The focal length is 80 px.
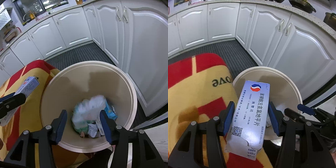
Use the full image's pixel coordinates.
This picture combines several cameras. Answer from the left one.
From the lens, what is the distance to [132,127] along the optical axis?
0.42 m

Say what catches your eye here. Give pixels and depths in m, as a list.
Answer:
- bin (131, 90): 0.168 m

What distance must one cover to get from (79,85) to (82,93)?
0.177ft

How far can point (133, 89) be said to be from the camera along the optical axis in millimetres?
166

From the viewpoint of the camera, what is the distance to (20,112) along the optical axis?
0.13m

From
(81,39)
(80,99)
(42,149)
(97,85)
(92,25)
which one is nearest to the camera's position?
(42,149)

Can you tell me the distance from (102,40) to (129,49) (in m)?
0.50

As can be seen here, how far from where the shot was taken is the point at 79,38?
1.19m

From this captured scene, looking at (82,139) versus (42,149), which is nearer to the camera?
(42,149)

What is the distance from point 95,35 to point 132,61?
0.79 meters

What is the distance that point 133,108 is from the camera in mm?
141

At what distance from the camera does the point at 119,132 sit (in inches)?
2.43

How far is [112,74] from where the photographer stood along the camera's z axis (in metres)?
0.24

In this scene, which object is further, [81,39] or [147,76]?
[81,39]

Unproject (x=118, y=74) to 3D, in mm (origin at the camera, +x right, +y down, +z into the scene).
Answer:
(99, -30, 216)

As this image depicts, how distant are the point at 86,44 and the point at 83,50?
0.19 m

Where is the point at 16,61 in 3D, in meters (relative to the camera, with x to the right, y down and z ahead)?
(-1.208, -0.449, 1.011)

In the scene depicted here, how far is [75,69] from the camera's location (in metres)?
0.28
